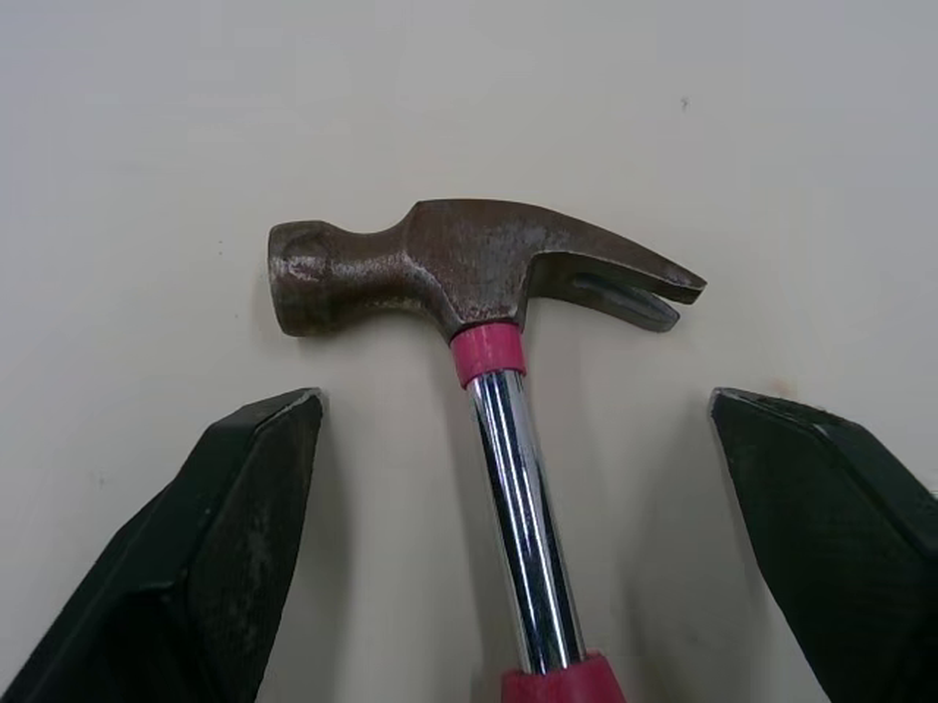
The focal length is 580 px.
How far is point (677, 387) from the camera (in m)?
0.11
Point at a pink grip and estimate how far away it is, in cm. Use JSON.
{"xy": [588, 681], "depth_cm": 7.8}
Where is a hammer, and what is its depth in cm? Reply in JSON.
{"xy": [460, 264], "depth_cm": 9.8}
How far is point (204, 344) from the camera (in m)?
0.11
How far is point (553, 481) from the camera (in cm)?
10.1
